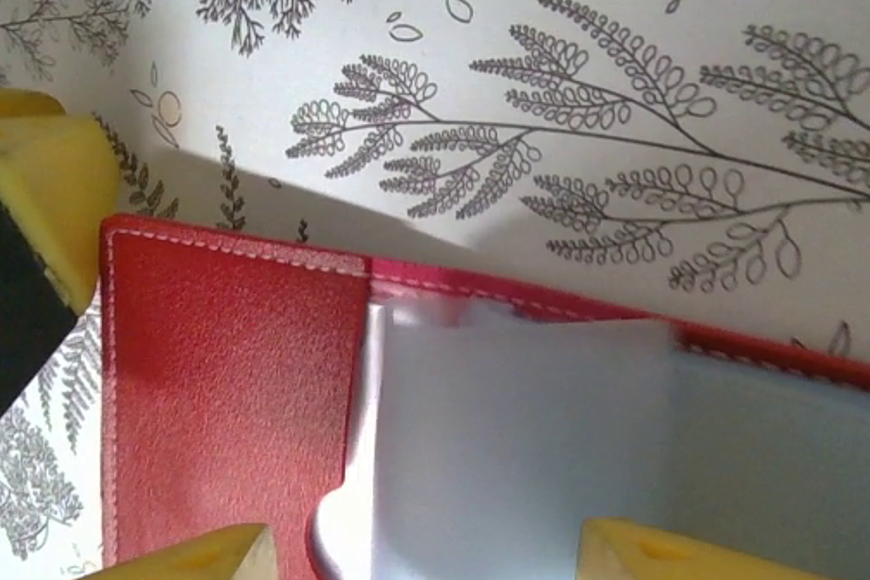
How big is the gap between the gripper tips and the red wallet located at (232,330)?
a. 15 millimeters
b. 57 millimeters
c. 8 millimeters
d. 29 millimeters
b.
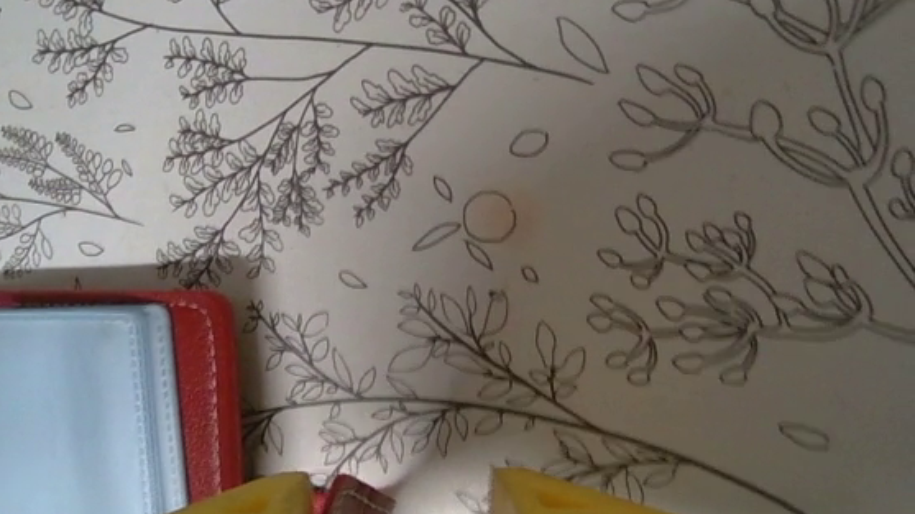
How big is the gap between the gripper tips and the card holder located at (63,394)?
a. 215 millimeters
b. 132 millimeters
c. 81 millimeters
c.
